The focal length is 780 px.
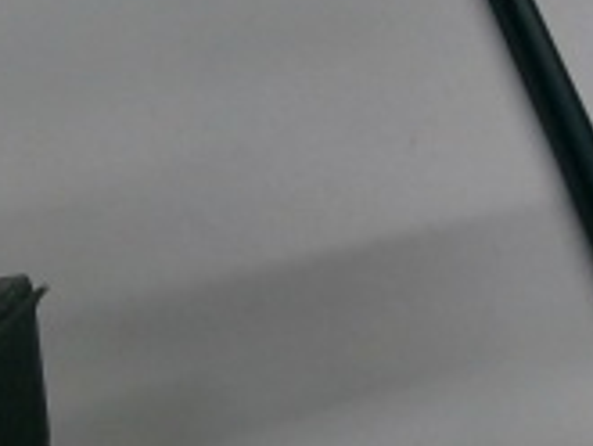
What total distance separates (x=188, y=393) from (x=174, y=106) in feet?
0.159

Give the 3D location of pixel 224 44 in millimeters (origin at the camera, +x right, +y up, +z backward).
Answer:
(-12, 30, -137)

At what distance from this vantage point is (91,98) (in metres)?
0.133

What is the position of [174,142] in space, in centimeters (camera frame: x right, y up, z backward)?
(-2.1, 1.3, -13.4)

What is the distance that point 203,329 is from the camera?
13.0 centimetres

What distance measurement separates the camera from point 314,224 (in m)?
0.135

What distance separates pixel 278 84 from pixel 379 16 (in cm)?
2.2

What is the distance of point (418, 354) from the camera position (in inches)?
5.30

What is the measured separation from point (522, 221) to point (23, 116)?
88 millimetres

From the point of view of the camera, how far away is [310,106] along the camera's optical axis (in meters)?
0.138

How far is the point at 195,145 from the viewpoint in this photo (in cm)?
13.4

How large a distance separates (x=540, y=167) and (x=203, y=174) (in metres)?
0.061

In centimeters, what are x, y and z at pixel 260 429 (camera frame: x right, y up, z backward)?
(-0.6, -3.5, -12.9)

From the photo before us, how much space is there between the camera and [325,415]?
0.430 feet

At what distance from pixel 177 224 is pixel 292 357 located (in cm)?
3.0

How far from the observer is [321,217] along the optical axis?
135mm

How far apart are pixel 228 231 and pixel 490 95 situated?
0.054 metres

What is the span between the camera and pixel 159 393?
12.8cm
